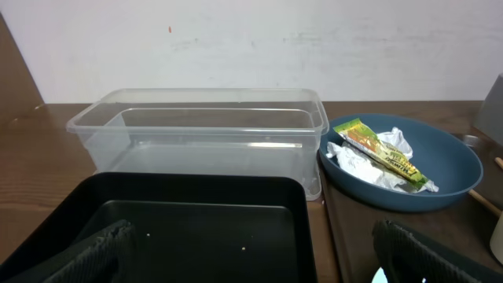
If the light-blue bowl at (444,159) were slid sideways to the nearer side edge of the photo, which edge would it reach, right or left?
Right
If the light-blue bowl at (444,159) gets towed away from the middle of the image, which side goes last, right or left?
Left
